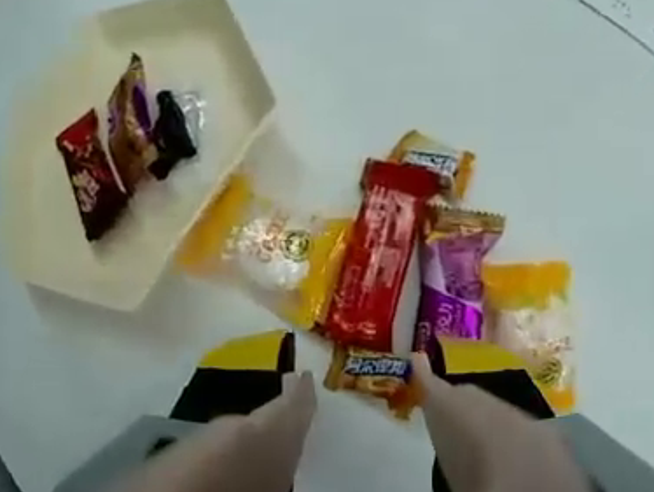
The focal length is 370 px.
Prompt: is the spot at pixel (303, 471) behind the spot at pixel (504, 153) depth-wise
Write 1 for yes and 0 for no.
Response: 0

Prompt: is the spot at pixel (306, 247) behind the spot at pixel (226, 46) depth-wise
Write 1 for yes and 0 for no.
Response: 0

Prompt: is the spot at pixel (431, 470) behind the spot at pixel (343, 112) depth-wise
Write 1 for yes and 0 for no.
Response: 0

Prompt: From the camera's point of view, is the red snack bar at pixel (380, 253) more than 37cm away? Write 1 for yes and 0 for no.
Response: 0

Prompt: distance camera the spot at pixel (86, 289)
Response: 17.6cm.

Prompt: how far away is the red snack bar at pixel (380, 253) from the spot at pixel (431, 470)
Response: 10.2cm.

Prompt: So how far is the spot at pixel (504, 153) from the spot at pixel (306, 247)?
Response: 11.1cm.

